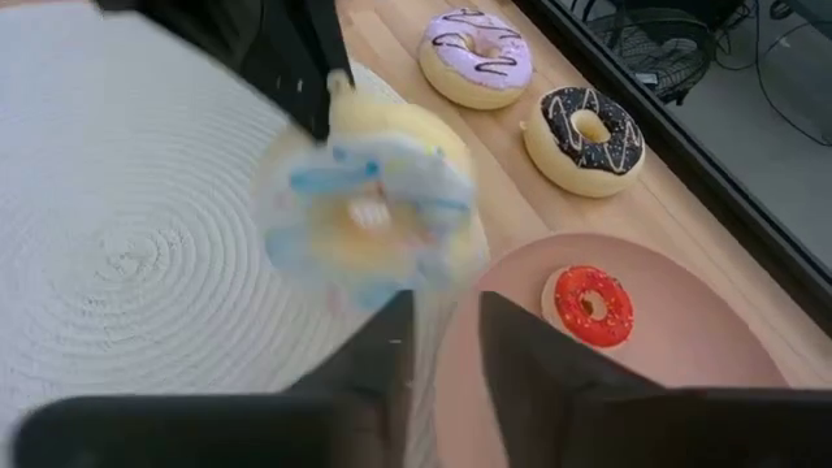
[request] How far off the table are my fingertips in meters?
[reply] Around 0.106 m
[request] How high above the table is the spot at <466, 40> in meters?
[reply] Around 0.024 m
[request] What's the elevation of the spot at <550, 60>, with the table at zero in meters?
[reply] Around 0.000 m
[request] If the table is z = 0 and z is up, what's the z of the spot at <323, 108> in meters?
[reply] Around 0.111 m
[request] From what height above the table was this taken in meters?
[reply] Around 0.206 m
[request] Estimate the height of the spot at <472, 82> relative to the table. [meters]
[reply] Around 0.023 m
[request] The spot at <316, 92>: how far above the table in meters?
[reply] Around 0.114 m
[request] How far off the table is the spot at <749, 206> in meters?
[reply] Around 0.018 m
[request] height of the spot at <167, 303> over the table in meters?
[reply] Around 0.000 m
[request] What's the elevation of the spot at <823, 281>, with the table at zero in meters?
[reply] Around 0.018 m
